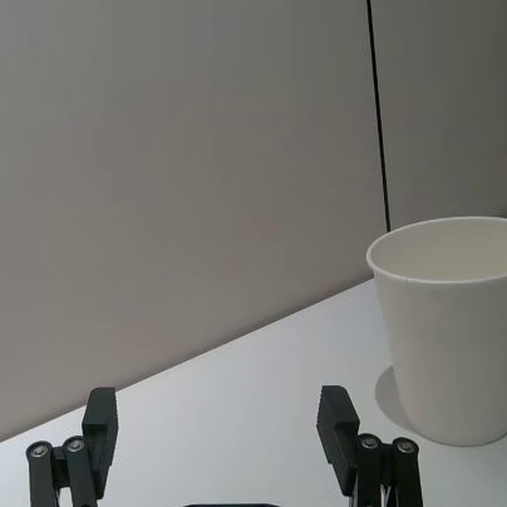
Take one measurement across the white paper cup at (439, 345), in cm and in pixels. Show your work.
True size ~ 13.1 cm
Edges: (421, 434), (466, 218)
Size in pixels = sqrt((466 - 421)**2 + (434 - 218)**2) = 221 px
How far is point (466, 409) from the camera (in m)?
0.268
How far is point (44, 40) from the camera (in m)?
0.320
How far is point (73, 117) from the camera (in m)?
0.342
